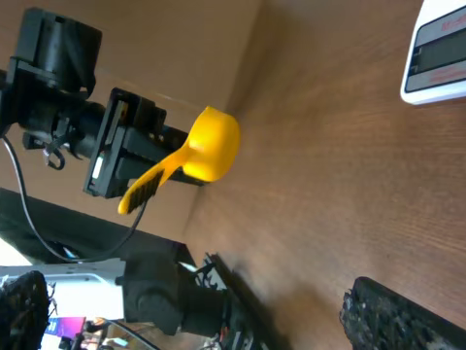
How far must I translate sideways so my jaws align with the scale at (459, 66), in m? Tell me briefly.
Estimate: 0.18 m right.
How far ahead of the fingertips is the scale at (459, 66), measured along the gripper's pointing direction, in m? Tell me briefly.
Approximately 0.16 m.
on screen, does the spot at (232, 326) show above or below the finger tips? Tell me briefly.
In the photo, the spot at (232, 326) is below the finger tips.
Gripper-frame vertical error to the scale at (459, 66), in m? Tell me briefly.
Offset is 0.05 m up.
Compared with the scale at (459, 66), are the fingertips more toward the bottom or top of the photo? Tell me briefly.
The fingertips are nearer the bottom of the photo than the scale at (459, 66).
